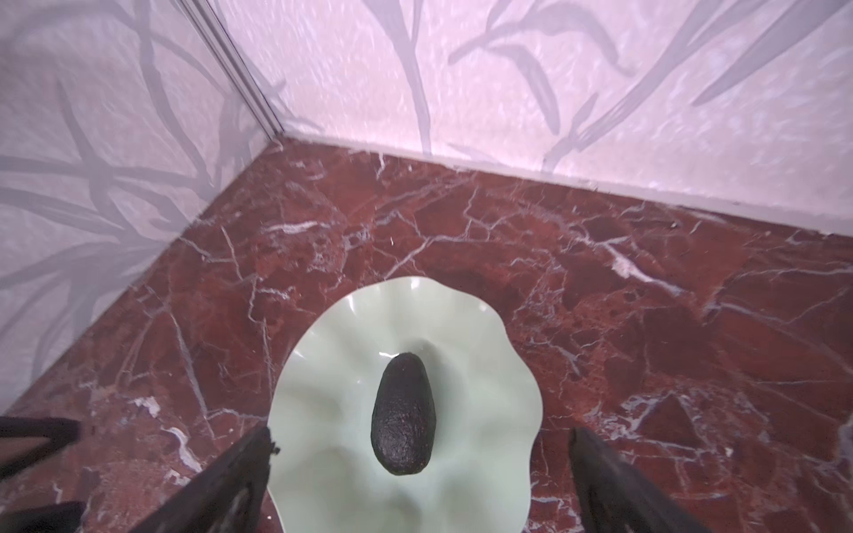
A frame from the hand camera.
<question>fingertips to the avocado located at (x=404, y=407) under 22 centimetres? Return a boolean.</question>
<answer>true</answer>
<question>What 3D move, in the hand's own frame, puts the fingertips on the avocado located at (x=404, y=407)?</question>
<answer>left 0.7 centimetres; down 12.3 centimetres; forward 11.3 centimetres</answer>
